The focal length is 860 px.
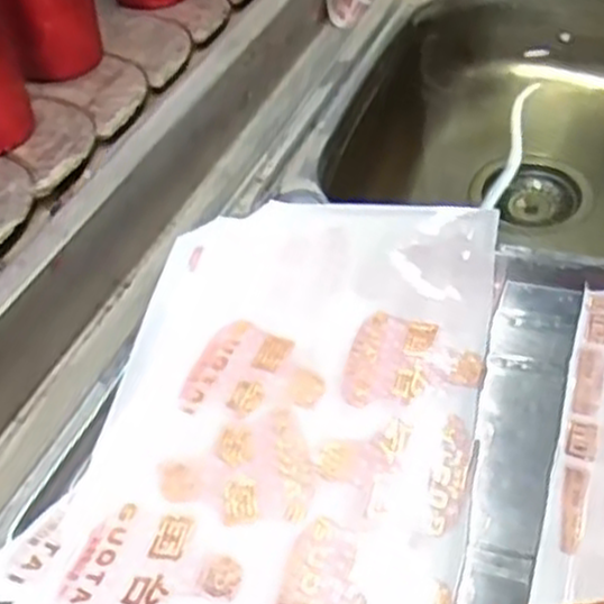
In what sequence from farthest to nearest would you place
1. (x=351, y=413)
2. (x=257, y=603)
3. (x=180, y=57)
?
(x=180, y=57) → (x=351, y=413) → (x=257, y=603)

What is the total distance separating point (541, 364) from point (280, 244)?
18.2cm

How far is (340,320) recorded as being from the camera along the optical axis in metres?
0.505

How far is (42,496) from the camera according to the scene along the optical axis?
424 millimetres

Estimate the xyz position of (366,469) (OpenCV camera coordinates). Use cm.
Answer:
(3.3, 8.3, 42.6)

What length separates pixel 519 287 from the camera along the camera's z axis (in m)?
0.510

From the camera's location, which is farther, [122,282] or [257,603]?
[122,282]

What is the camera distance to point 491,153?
75.2 cm

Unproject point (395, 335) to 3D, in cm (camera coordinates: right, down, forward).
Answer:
(5.5, 1.9, 49.4)

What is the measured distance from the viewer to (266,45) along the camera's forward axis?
0.749m

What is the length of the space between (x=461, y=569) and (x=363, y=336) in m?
0.156

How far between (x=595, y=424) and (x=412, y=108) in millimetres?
583

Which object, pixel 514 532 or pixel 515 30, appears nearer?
pixel 514 532

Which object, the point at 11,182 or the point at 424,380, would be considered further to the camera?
the point at 11,182

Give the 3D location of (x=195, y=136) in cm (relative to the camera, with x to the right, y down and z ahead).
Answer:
(-7.9, -12.6, 66.0)

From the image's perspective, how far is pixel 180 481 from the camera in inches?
17.08

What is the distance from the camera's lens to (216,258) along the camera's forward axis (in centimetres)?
53.9

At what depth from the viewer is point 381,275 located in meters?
0.524

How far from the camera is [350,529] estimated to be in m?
0.402

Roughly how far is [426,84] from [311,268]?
45.4 centimetres

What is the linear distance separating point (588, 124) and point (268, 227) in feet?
1.306

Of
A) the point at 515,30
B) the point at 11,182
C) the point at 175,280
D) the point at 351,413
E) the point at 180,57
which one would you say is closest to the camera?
the point at 351,413

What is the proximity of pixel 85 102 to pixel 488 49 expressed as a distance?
42.9 cm
